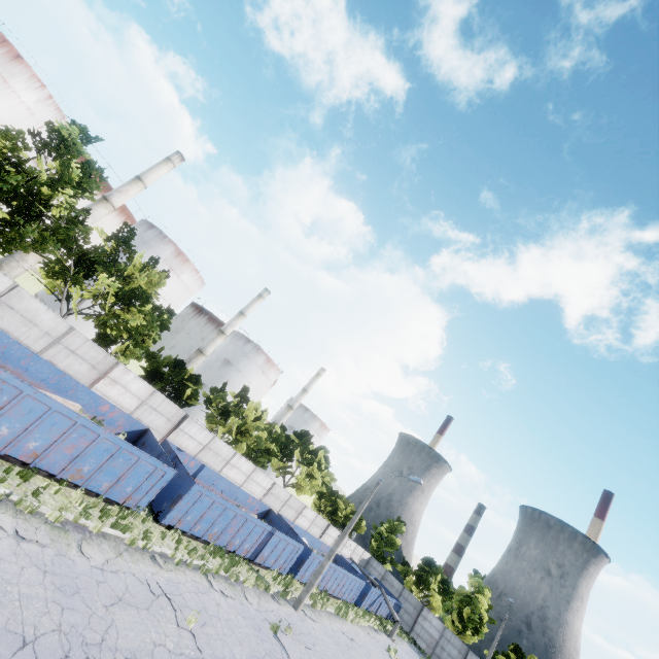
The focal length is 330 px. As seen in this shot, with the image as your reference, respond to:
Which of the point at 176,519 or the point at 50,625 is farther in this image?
the point at 176,519

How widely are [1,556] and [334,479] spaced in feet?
112

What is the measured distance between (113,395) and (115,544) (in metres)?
9.53

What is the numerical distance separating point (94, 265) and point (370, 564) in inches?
1936

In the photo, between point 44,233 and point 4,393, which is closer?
point 4,393

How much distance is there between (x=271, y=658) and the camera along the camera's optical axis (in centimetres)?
1293

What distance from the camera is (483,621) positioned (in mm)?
38969

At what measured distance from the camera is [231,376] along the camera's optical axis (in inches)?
2354

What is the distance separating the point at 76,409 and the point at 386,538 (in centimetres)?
5038

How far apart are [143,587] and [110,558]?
143cm

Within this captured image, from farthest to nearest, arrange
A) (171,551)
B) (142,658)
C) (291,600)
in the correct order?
(291,600) > (171,551) > (142,658)

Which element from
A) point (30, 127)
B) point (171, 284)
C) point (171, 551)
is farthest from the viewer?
point (171, 284)

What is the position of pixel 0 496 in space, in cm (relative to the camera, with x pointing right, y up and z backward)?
(-917, -466, -918)

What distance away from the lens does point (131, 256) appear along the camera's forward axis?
71.3ft

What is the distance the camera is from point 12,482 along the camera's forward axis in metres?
10.3

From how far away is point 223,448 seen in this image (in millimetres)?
24938

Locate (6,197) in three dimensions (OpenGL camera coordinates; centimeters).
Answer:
(-1483, 608, -1514)

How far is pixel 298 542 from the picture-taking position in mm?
23438

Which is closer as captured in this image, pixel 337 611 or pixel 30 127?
pixel 337 611

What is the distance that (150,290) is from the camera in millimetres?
21641

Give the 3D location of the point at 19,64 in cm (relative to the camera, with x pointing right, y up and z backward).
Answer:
(-3086, 2635, -3275)

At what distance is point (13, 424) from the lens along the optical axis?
10648 millimetres

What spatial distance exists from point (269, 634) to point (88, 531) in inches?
361
